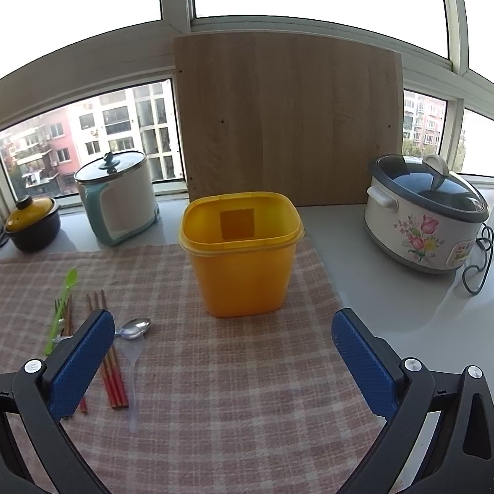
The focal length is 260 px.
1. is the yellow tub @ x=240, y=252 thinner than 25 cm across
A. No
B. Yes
B
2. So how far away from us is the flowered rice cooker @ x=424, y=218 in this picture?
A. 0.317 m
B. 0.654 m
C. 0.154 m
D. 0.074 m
A
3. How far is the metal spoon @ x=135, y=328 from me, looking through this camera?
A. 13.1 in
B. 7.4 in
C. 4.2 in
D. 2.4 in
A
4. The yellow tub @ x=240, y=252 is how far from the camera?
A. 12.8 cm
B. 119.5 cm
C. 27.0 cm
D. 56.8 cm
C
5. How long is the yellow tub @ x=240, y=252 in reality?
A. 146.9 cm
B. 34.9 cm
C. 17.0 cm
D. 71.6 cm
C
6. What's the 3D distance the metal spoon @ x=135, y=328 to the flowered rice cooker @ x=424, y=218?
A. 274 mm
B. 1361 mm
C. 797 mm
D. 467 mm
D
